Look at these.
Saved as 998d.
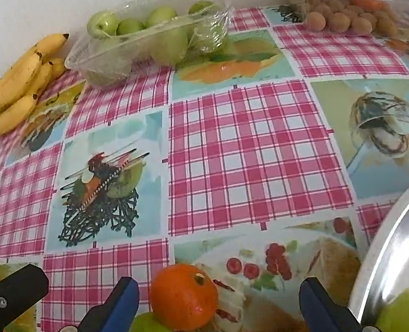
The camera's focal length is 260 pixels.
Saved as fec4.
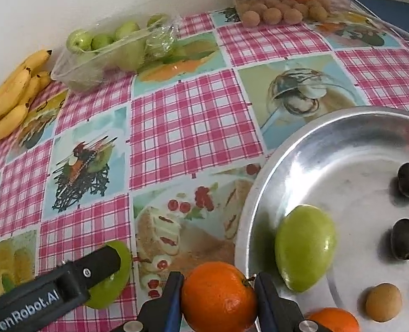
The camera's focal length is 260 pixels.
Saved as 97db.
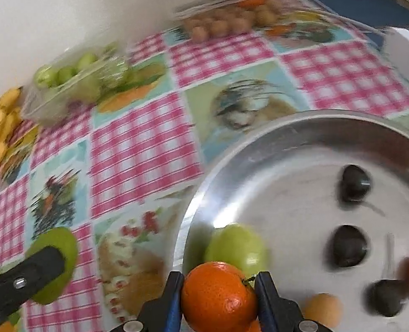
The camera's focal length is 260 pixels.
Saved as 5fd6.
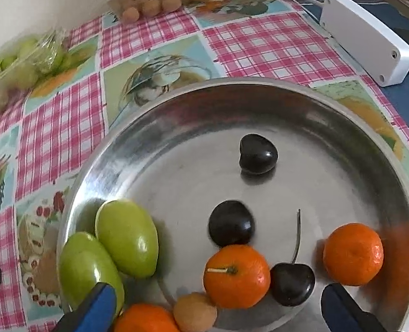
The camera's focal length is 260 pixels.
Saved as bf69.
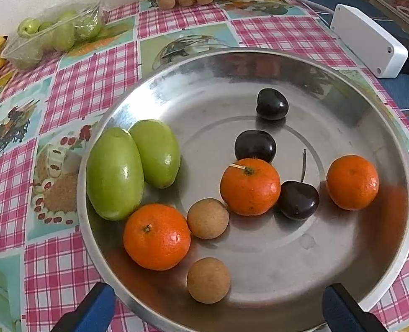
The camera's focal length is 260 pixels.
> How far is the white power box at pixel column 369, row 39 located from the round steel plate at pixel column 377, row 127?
About 147 mm.
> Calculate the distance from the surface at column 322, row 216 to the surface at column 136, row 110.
About 164 mm.
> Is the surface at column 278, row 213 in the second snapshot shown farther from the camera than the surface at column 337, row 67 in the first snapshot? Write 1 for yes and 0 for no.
0
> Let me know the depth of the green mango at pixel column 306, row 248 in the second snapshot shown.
About 132 mm.
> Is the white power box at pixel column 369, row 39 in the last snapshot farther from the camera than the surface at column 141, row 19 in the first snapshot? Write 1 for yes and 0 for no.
0
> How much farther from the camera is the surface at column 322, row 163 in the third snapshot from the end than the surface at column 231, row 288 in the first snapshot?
59 mm.
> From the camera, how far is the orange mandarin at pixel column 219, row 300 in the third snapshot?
About 90 mm.
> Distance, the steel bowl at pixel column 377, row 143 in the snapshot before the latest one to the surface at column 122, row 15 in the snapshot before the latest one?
About 345 mm.
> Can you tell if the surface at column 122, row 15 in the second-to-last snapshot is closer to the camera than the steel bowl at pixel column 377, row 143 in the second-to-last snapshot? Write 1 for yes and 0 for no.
0
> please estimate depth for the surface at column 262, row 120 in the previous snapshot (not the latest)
About 186 mm.
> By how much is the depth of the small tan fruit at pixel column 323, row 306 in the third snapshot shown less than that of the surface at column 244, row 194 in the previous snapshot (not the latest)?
48 mm.
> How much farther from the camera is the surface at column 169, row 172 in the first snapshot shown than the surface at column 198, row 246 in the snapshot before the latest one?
27 mm.
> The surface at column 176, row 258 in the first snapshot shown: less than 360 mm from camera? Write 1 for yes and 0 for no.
1
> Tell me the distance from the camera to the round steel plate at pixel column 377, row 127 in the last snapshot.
About 164 mm.
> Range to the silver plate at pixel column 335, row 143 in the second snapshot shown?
About 179 mm.
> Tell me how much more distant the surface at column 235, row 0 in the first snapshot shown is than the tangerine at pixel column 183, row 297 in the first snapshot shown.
About 209 mm.
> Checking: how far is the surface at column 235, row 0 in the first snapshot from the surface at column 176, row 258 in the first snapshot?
About 350 mm.
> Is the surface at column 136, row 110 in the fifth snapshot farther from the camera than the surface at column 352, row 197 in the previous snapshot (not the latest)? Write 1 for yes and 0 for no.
1
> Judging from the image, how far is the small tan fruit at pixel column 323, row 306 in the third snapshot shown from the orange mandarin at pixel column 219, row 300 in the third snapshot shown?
About 80 mm.
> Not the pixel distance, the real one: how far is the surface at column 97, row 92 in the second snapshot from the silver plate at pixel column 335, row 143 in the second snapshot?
About 303 mm.
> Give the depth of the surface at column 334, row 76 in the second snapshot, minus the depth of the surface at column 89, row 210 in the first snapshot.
46 mm.
